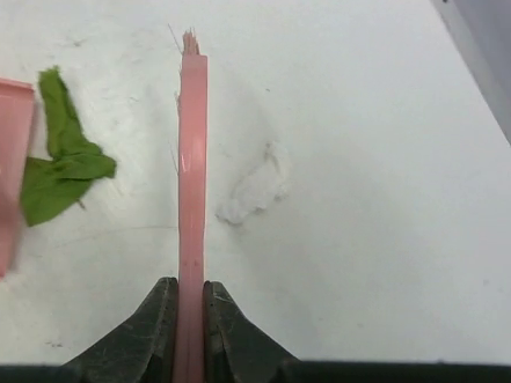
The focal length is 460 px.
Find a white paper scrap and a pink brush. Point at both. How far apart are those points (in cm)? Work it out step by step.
White paper scrap: pixel (252, 194), depth ≈ 38.0 cm
Pink brush: pixel (192, 166), depth ≈ 15.2 cm
Gap in the image plane ≈ 4.8 cm
Depth gap = 38.0 - 15.2 = 22.8 cm
Distance = √(gap in the image plane² + depth gap²) = √(4.8² + 22.8²) = 23.3 cm
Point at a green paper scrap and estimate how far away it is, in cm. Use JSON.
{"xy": [66, 166], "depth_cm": 34.7}
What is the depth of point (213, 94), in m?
0.373
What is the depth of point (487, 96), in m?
0.415
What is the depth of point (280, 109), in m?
0.382
